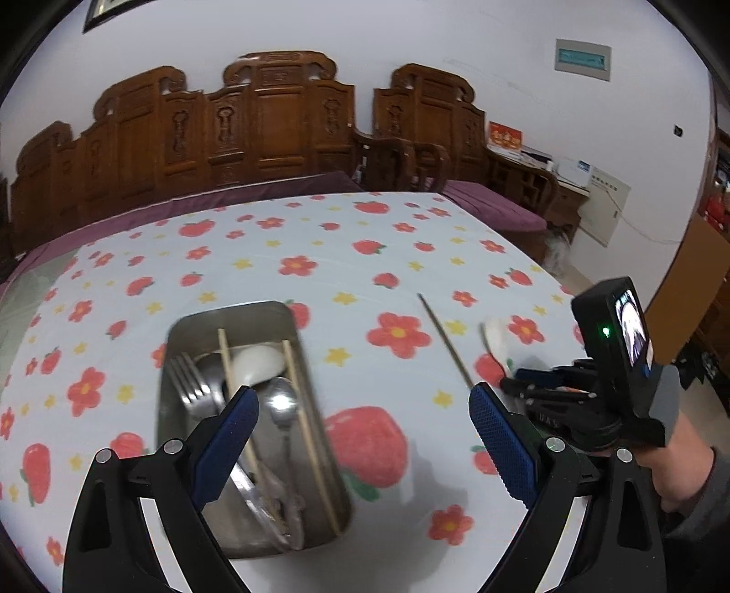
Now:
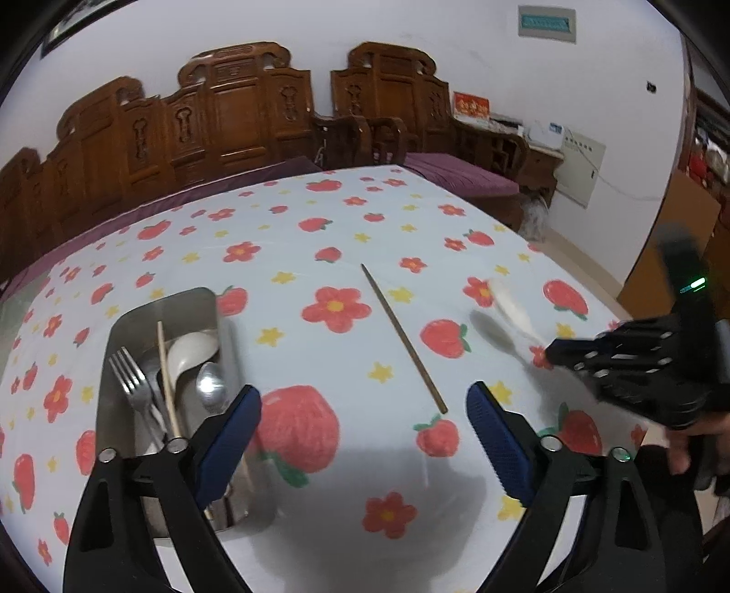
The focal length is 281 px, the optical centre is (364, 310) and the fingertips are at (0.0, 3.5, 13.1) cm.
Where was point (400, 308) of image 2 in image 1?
[456, 340]
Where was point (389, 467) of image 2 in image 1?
[451, 483]
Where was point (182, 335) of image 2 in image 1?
[246, 346]
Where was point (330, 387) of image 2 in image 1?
[398, 409]
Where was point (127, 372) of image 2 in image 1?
[187, 379]
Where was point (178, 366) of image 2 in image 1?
[245, 379]
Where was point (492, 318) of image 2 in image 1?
[533, 355]
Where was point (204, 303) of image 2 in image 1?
[275, 317]
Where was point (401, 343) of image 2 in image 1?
[459, 373]
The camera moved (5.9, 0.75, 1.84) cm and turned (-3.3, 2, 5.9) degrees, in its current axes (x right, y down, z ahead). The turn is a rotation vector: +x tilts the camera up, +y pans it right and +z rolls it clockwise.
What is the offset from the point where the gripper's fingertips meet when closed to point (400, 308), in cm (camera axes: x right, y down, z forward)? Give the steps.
In image 1: (456, 340)
Lens distortion: too large to triangulate
Depth by eye ≈ 29.7 cm
Right of the camera = (x - centre x) × depth / focal length = (400 - 364) × 29.7 / 281 = 3.8 cm
Down from the camera = (y - centre y) × depth / focal length = (308 - 310) × 29.7 / 281 = -0.2 cm
From the fingertips = (right, down, depth) - fingertips = (3.8, -0.2, 29.7) - (0.0, 3.5, 13.1) = (3.8, -3.7, 16.6) cm
Between the fingers? no
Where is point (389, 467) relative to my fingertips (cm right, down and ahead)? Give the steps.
In image 1: (451, 483)
Lens distortion: too large to triangulate
Depth by eye ≈ 17.8 cm
Right of the camera ≈ 1.8 cm
Down from the camera ≈ 11.3 cm
From the fingertips = (right, down, depth) - fingertips = (1.8, 11.3, 17.8) - (0.0, 3.5, 13.1) = (1.8, 7.8, 4.7) cm
Between the fingers? no
